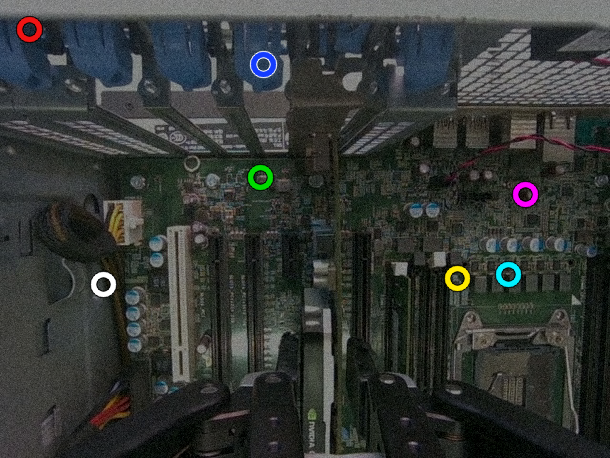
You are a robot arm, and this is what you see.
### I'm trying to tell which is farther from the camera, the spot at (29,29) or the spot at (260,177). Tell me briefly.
Looks like the spot at (260,177).

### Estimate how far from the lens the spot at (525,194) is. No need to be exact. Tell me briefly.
Around 21 cm.

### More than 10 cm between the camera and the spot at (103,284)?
Yes

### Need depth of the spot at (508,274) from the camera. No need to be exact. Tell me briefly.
Looks like 22 cm.

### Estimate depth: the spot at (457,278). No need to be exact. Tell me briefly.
22 cm.

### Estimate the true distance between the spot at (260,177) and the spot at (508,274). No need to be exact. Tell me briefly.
Straight line: 16 cm.

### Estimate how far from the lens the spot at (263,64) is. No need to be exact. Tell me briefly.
Its depth is about 9 cm.

